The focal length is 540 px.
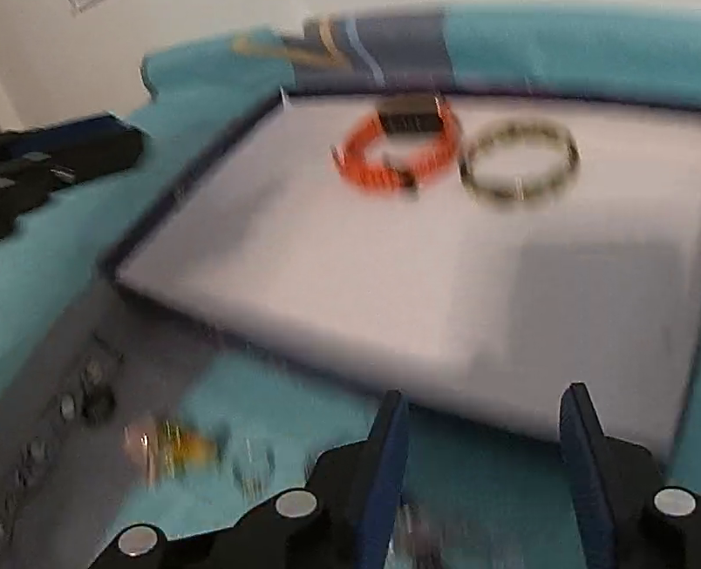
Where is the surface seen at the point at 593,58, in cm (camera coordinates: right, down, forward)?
(14.9, -14.6, 29.3)

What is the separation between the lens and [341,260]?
0.263 meters

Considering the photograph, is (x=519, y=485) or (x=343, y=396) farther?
(x=343, y=396)

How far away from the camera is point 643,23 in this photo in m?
0.262

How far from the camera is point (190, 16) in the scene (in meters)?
0.533

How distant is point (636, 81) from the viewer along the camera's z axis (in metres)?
0.282

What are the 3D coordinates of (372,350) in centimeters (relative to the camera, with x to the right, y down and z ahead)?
(0.9, 2.7, 21.9)

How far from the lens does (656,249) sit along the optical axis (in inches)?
7.73

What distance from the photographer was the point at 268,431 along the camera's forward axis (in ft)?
0.698

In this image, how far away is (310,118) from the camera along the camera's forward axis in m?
0.368

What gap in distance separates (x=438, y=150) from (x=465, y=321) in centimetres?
10.4

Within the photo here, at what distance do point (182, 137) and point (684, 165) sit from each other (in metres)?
0.411

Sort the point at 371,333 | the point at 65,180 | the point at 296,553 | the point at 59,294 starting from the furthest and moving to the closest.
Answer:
the point at 59,294 → the point at 371,333 → the point at 65,180 → the point at 296,553

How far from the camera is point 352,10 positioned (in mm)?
407

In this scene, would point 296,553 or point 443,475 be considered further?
point 443,475

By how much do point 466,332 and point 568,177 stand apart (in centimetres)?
9.7

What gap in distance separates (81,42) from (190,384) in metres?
0.736

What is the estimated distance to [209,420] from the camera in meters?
0.228

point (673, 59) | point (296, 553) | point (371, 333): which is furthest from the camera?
point (673, 59)

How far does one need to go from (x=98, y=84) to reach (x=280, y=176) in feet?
2.115

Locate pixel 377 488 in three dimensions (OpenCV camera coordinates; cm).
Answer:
(0.3, 3.5, 8.8)

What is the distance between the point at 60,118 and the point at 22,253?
729 millimetres

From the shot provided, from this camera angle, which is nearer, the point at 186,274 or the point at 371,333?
the point at 371,333
